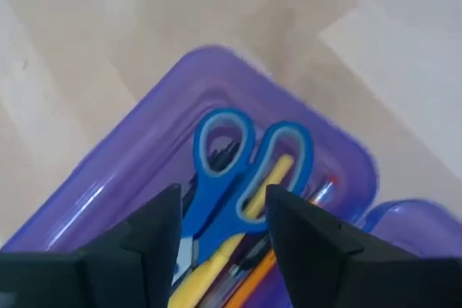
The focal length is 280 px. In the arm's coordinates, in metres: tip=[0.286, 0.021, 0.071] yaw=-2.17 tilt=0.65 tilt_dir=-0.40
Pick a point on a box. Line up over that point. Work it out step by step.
Box: pixel (140, 179)
Going straight down, the gripper lands at: (234, 212)
Gap right in the picture ≈ -0.066 m
Gap up in the picture ≈ 0.025 m
Picture right, in the arm's axes = (cos(yaw), sin(yaw)) = (cos(-2.17), sin(-2.17)) = (-0.564, -0.826)
Picture up, in the arm's axes = (-sin(yaw), cos(yaw)) = (0.826, -0.564)
Move = gap right × picture right + gap up × picture up = -0.066 × (-0.564, -0.826) + 0.025 × (0.826, -0.564) = (0.058, 0.040) m
Target = tip + move = (0.286, 0.021) + (0.058, 0.040) = (0.344, 0.061) m
Length of the move = √(0.058² + 0.040²) = 0.070 m
Lined up already (within 0.02 m)? 0.070 ≥ 0.02, so no
